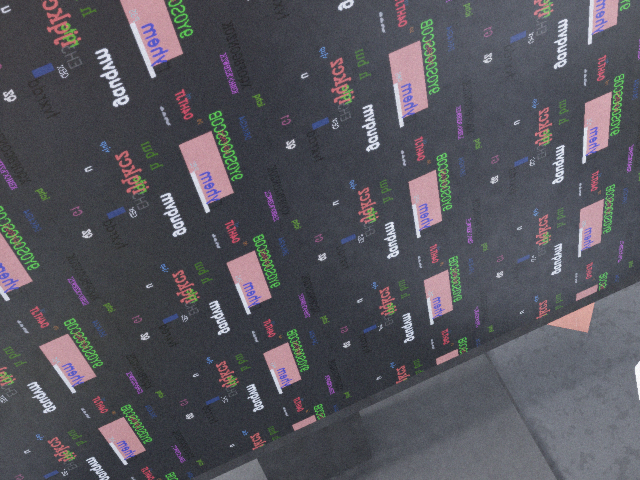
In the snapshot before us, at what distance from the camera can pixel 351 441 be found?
0.66 meters

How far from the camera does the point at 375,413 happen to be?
699mm

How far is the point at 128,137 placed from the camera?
39.6 centimetres

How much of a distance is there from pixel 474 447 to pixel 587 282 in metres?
0.13

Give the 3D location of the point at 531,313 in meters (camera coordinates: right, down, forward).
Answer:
(0.099, 0.034, 0.605)

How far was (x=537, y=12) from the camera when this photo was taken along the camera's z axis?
43.0cm

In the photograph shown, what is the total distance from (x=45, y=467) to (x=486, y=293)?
203mm

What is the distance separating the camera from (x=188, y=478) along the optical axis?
593 mm

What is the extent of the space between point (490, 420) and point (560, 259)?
144 millimetres

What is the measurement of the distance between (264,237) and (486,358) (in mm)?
272

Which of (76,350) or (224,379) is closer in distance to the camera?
(76,350)

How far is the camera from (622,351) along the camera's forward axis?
708mm

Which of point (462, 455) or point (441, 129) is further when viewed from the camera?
point (462, 455)

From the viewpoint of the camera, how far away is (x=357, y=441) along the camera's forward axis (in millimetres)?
662

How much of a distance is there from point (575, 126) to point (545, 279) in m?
0.11

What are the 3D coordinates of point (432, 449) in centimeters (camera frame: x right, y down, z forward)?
(6.0, 11.1, 68.4)

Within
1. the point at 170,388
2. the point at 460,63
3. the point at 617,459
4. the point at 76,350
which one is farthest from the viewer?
the point at 617,459

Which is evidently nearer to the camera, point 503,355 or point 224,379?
point 224,379

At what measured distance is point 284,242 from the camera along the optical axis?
47.5 cm

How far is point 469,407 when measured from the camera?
69.3 centimetres

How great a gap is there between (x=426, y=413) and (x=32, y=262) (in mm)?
322

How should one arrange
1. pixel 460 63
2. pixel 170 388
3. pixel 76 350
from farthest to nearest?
pixel 170 388
pixel 76 350
pixel 460 63

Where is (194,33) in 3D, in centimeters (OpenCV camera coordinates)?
(-3.6, -6.0, 37.3)
